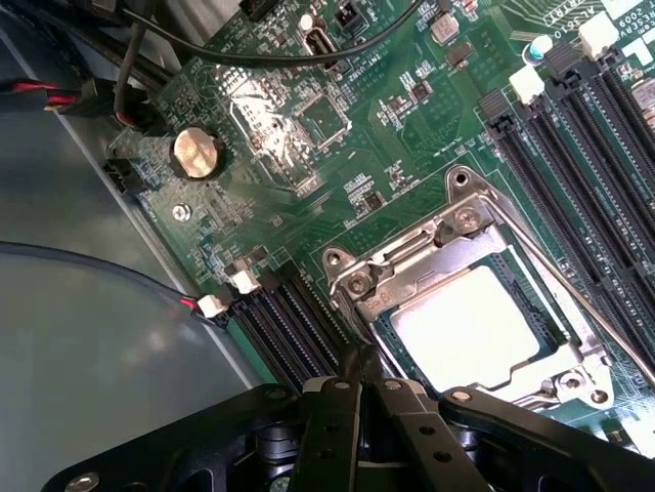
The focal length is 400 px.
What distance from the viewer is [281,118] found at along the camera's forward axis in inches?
6.05

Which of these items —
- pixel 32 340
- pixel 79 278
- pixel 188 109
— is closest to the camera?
pixel 32 340

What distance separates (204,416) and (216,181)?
0.331 feet

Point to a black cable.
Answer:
(308,59)

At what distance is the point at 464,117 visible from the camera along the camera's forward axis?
0.448 ft

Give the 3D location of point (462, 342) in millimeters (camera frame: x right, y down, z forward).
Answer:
(50, 34, 148)

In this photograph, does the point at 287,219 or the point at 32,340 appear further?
the point at 287,219

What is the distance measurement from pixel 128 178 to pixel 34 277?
60mm

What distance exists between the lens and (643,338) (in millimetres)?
135

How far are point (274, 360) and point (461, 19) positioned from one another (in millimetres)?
148

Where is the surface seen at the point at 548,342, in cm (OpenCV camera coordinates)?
(7.9, 3.3, 14.2)

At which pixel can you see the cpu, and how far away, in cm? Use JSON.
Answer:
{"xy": [471, 326], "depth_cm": 14.6}

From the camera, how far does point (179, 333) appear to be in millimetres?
165

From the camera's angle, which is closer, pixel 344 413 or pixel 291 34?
pixel 344 413

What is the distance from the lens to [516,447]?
0.088m

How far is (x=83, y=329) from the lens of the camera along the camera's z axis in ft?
0.433

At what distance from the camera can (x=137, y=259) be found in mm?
168

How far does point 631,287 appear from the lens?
0.131 m

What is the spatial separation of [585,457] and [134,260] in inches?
6.35

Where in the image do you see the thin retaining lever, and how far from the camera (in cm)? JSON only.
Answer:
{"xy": [592, 314], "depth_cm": 11.4}

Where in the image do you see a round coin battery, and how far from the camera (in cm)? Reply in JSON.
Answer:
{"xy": [195, 154], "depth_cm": 16.2}
